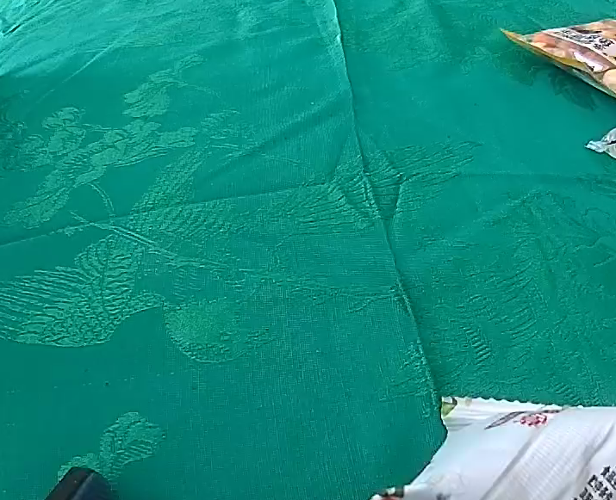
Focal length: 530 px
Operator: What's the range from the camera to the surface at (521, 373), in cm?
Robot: ~12.5 cm
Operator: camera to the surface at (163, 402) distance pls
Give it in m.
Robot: ~0.123 m
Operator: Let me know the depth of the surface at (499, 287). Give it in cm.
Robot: ~14.4 cm
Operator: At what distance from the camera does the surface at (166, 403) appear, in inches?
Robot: ~4.9 in
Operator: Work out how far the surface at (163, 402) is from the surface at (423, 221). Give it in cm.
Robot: ~9.4 cm
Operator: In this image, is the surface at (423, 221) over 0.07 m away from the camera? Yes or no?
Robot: yes
